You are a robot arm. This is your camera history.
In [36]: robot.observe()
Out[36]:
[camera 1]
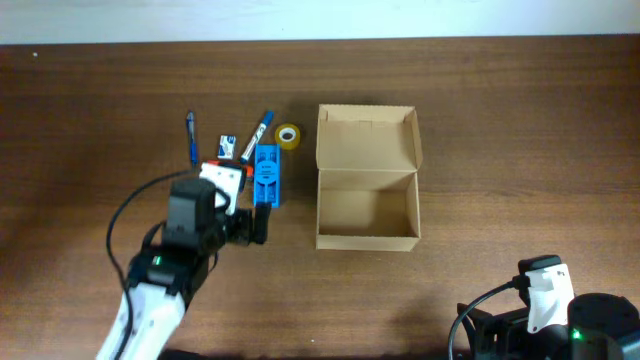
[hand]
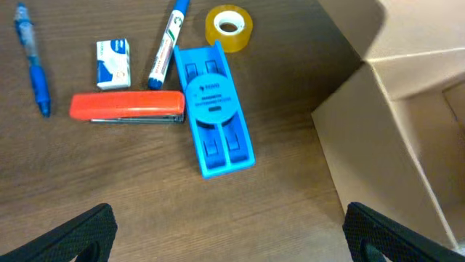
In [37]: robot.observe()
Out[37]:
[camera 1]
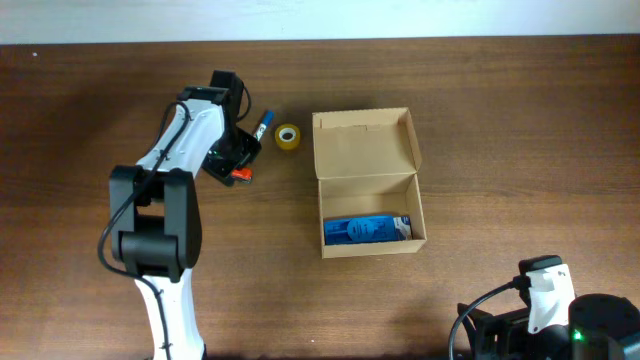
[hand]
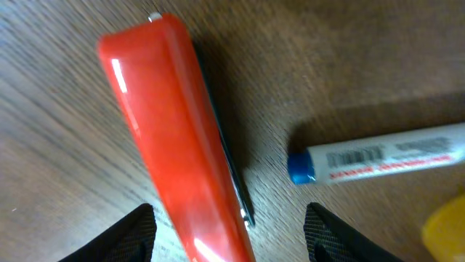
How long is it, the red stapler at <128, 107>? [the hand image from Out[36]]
About 0.104 m
